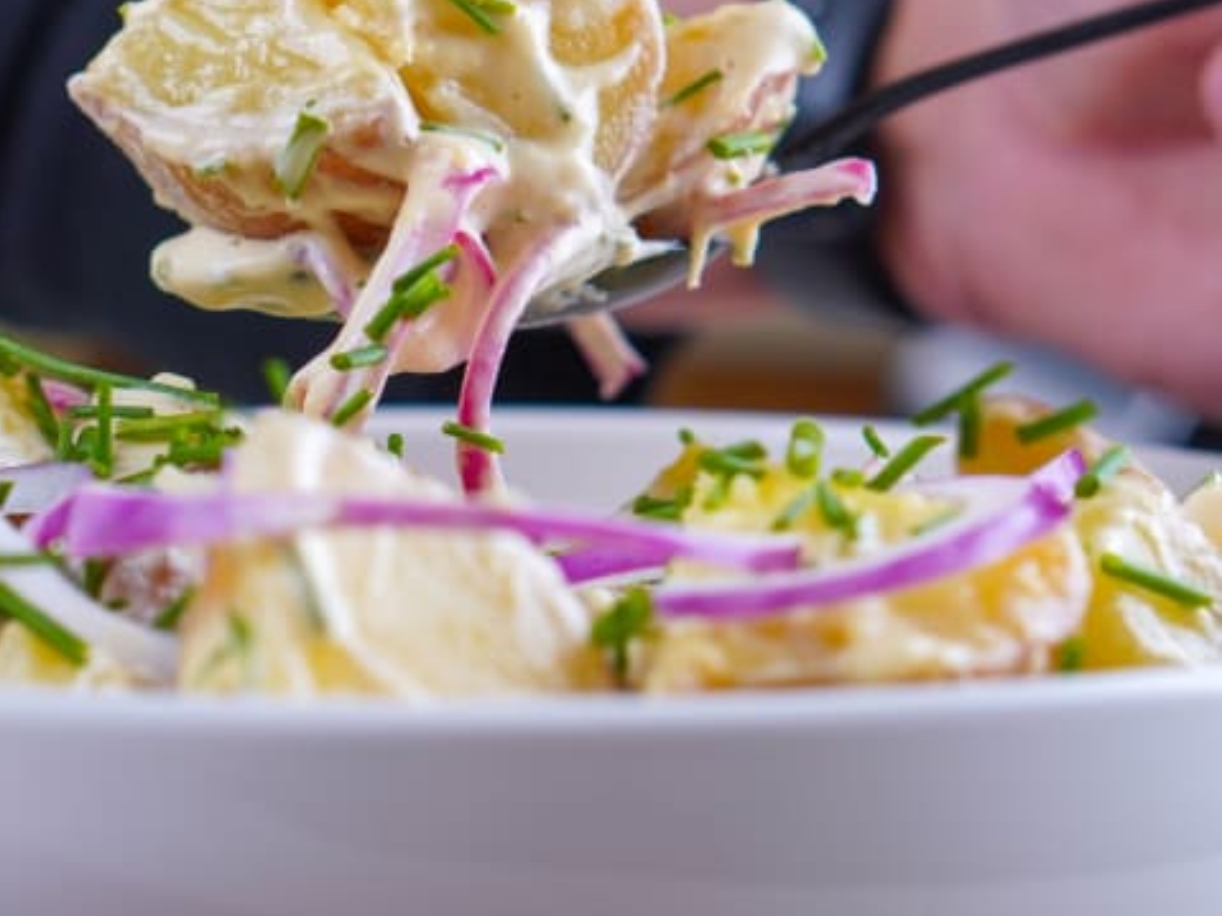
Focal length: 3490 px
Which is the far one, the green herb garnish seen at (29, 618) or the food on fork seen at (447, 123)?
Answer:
The food on fork.
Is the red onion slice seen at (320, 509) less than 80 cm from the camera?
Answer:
yes
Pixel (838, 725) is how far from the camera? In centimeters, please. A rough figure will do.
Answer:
That's 31 cm.
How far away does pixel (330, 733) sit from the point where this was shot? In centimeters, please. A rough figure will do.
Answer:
The camera is 30 cm from pixel (330, 733).
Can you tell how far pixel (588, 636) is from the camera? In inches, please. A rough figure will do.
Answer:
Depth: 14 in.
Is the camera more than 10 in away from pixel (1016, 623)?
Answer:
yes
